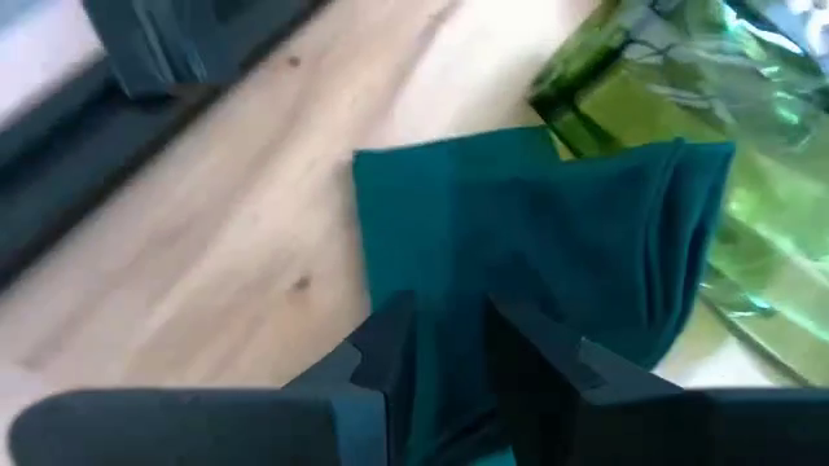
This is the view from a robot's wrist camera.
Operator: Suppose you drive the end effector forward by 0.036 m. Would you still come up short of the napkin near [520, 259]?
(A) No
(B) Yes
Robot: (A) No
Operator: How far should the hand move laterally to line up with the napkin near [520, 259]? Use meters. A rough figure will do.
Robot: right by 0.02 m
